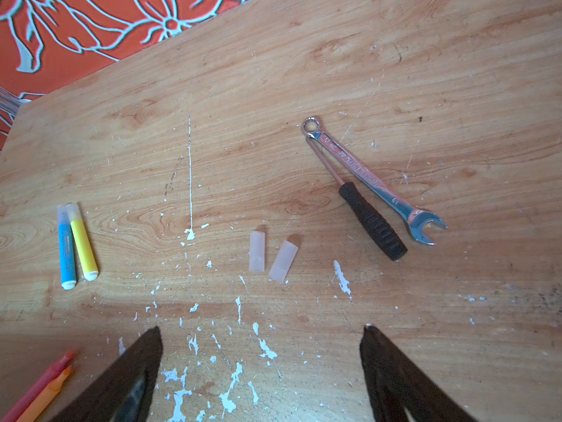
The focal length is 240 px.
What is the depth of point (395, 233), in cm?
18.9
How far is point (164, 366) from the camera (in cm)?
24.3
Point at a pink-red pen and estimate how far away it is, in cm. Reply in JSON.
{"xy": [41, 383], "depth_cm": 27.8}
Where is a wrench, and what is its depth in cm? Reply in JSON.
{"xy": [374, 183], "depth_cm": 22.1}
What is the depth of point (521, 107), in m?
0.200
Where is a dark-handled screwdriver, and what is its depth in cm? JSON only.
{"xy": [370, 219], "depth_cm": 20.0}
